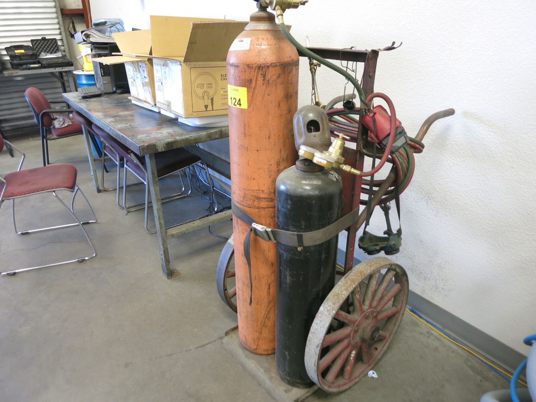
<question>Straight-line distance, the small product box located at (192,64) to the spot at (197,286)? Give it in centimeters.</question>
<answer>About 120.7 cm apart.</answer>
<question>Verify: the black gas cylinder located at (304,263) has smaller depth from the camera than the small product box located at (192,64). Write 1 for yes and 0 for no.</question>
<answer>1</answer>
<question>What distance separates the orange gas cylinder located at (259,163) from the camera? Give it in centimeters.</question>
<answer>It's roughly 161.3 cm from the lens.</answer>
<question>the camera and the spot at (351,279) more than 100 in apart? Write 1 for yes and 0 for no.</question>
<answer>0</answer>
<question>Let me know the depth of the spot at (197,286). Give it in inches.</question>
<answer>Somewhere near 100.4 in.</answer>
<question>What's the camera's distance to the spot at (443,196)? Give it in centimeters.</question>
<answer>Looks like 204.8 cm.</answer>
